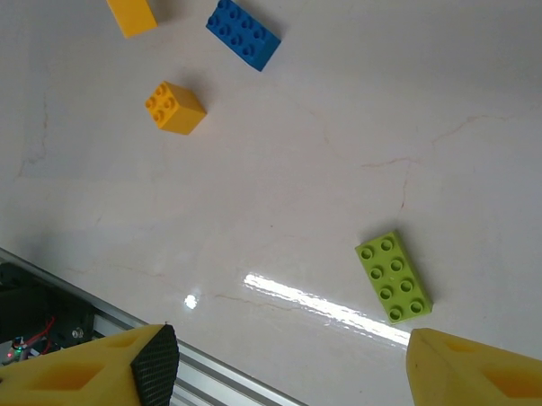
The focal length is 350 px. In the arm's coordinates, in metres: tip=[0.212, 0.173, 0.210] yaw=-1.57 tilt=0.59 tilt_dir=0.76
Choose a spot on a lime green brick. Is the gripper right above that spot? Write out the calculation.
Lime green brick: pixel (388, 267)
Where the gripper would land: (393, 251)
Error right in the image: about -0.003 m
Error up in the image: about -0.012 m
Image right, in the arm's axes = (cos(yaw), sin(yaw)) = (cos(-1.57), sin(-1.57)) = (0.001, -1.000)
Image up, in the arm's axes = (-sin(yaw), cos(yaw)) = (1.000, 0.001)
Move = error right * image right + error up * image up = -0.003 * (0.001, -1.000) + (-0.012) * (1.000, 0.001) = (-0.012, 0.003) m
Target = tip + move = (0.212, 0.173) + (-0.012, 0.003) = (0.200, 0.176) m
Length of the move = sqrt((-0.012)^2 + 0.003^2) = 0.012 m
Lined up (within 0.02 m)? 0.012 < 0.02, so yes
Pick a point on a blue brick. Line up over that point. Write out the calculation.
Blue brick: pixel (230, 22)
Where the gripper would land: (393, 251)
Error right in the image: about -0.141 m
Error up in the image: about 0.190 m
Image right, in the arm's axes = (cos(yaw), sin(yaw)) = (cos(-1.57), sin(-1.57)) = (0.001, -1.000)
Image up, in the arm's axes = (-sin(yaw), cos(yaw)) = (1.000, 0.001)
Move = error right * image right + error up * image up = -0.141 * (0.001, -1.000) + 0.190 * (1.000, 0.001) = (0.190, 0.141) m
Target = tip + move = (0.212, 0.173) + (0.190, 0.141) = (0.402, 0.314) m
Length of the move = sqrt(0.190^2 + 0.141^2) = 0.237 m
Already lined up (within 0.02 m)? 0.237 >= 0.02, so no
